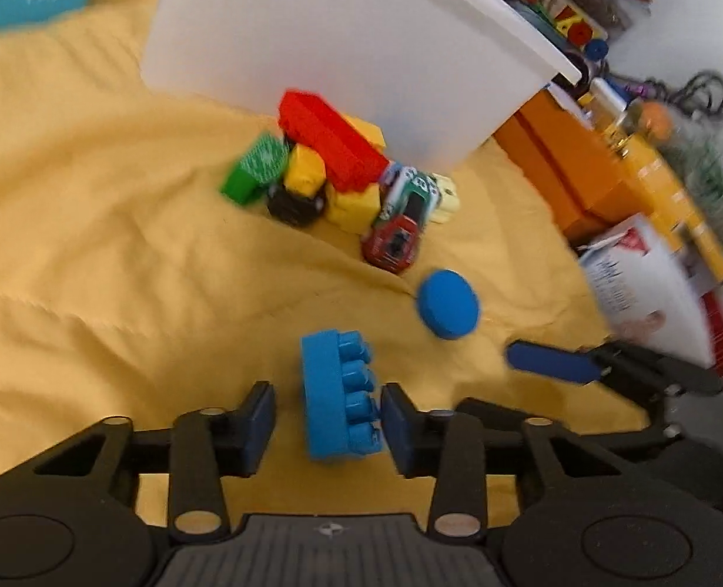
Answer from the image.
### Checking: how far is the yellow cloth seen at (33, 230) from my camera right now? Measure in cm. Number only.
13.3

### Estimate the true distance between the surface at (583, 236) and the blue brick seen at (340, 394). Measure in cm. Number only.
37.9

### The surface at (583, 236): how much farther than the surface at (352, 492)? Measure in cm. Number only.
26.5

